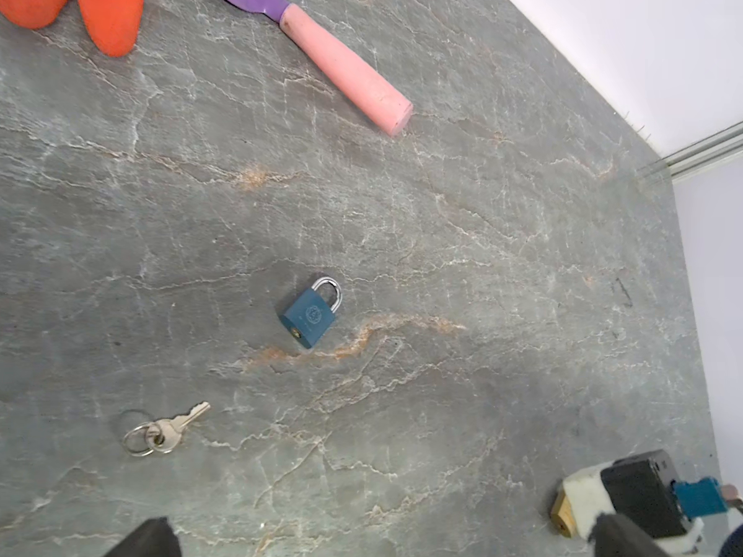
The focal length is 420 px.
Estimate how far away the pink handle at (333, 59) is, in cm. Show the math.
Actual span ≈ 10.5 cm
Edge pixels: (283, 13), (405, 124)
Span in pixels = √((405 − 283)² + (124 − 13)²) = 165 px
Distance from the camera = focal length × actual span ÷ span in pixels = 420 × 10.5 ÷ 165 = 26.7 cm
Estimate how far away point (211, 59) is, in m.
0.250
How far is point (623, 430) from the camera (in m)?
0.437
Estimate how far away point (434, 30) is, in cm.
39.6
